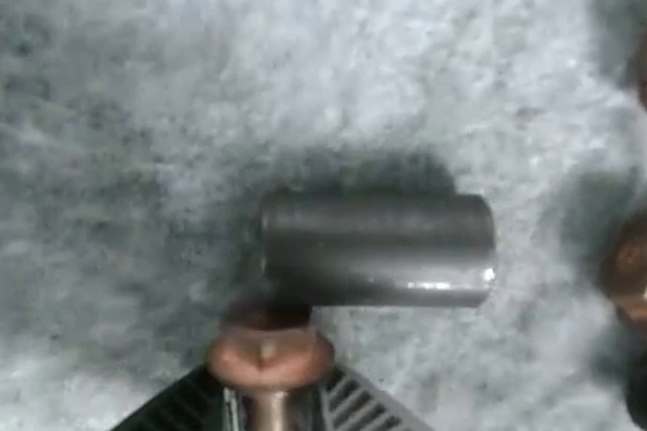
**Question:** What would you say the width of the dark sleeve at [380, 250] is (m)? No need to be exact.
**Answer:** 0.02

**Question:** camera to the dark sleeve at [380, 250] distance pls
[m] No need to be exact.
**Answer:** 0.10

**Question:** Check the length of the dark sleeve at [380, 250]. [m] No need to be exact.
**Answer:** 0.03

